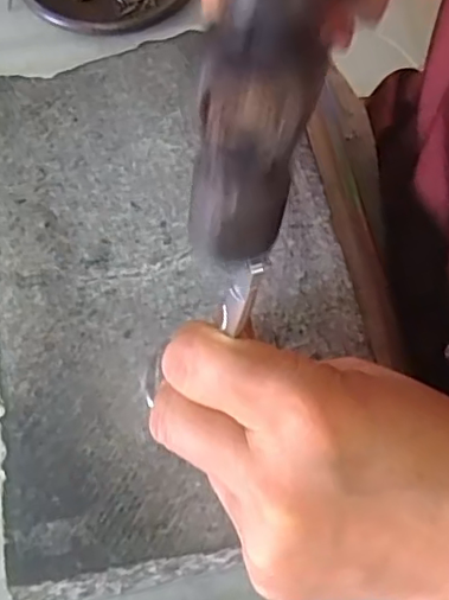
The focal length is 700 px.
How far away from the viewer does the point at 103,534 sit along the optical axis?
0.26 m

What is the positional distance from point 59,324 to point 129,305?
0.03 meters

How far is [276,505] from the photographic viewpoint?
0.18 metres

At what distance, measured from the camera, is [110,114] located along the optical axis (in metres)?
0.33

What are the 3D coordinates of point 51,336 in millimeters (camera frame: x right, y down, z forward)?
(-70, 13, 289)

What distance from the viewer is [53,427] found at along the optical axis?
0.28 m

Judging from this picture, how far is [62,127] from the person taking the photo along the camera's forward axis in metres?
0.33

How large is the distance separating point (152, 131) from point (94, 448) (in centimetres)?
14.8

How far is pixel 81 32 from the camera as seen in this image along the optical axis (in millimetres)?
405

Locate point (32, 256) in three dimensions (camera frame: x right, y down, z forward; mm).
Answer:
(-82, -20, 302)

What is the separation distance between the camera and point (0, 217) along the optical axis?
0.31 meters

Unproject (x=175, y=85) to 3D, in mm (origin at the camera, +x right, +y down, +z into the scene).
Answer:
(-24, -108, 338)

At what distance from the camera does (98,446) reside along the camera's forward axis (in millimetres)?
273

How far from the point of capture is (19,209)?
12.19 inches
